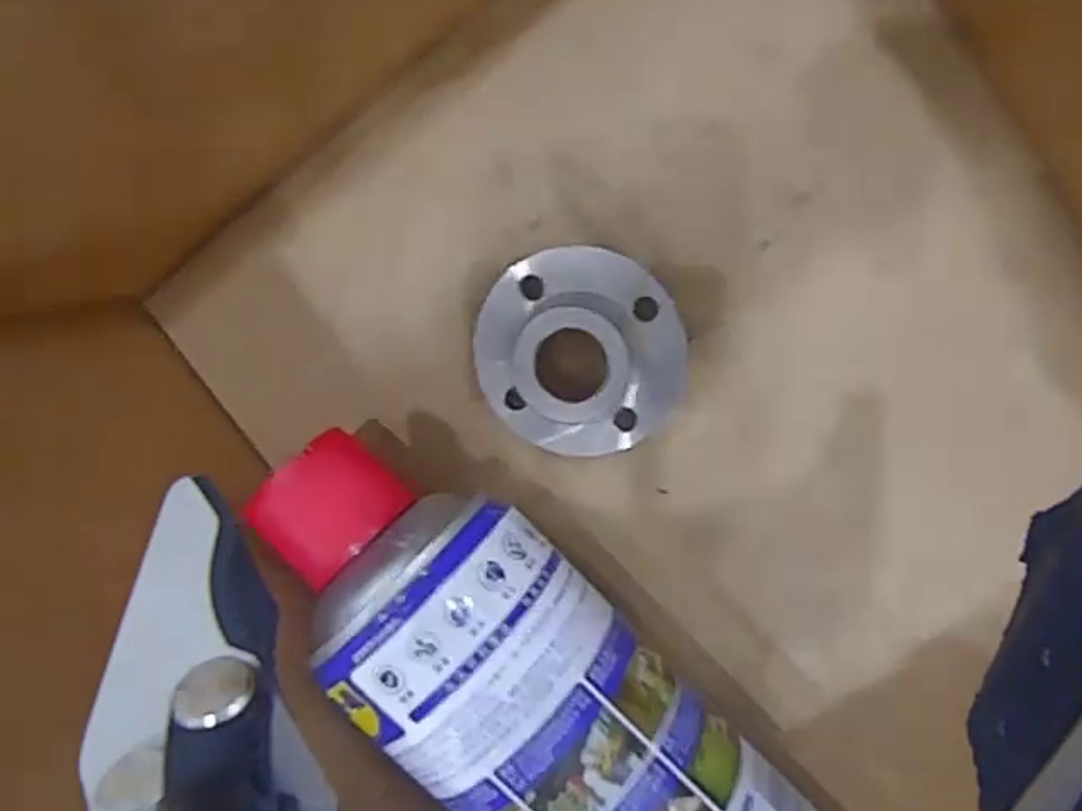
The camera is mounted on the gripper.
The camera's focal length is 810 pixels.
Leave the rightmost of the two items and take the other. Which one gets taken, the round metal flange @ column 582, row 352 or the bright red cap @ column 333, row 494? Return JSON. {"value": "the bright red cap"}
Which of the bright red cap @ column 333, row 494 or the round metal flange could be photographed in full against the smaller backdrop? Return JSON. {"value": "the bright red cap"}
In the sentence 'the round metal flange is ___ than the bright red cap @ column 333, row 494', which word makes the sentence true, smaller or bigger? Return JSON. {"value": "bigger"}
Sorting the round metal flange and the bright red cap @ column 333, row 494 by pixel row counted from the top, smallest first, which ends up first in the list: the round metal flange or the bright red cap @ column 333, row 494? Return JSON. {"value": "the round metal flange"}
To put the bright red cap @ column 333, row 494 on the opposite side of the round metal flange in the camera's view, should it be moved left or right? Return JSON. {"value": "right"}
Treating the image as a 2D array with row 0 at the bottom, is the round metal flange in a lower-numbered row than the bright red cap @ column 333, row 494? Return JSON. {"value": "no"}
